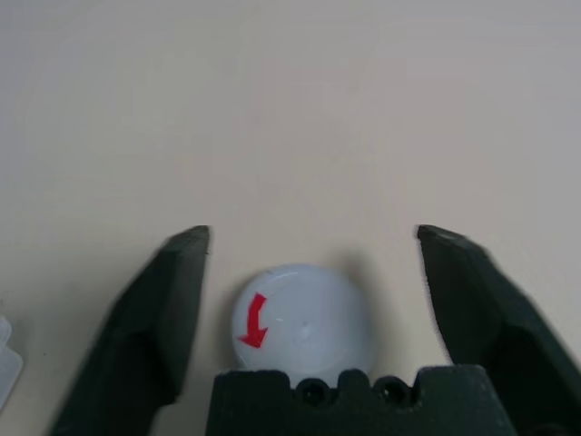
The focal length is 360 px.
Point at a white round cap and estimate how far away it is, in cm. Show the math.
Location: (300, 318)
Endpoints: (231, 327), (370, 324)
Size in pixels = sqrt((370 - 231)**2 + (327 - 324)**2) = 139 px
Actual size ~ 5.7 cm
Depth = focal length * actual size / size in pixels = 360 * 5.7 / 139 = 14.8 cm
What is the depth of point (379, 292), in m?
0.16
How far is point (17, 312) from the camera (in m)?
0.15
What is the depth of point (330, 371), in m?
0.14
